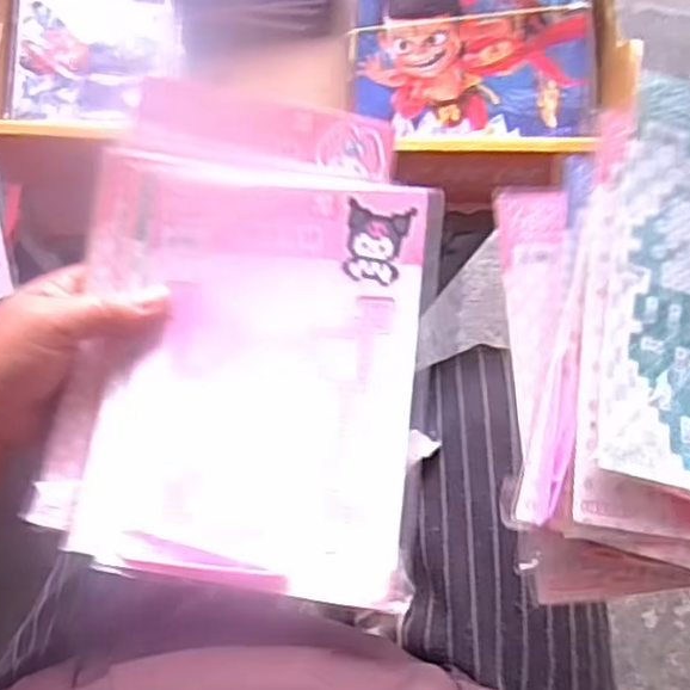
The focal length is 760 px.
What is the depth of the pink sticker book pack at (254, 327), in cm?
34.8
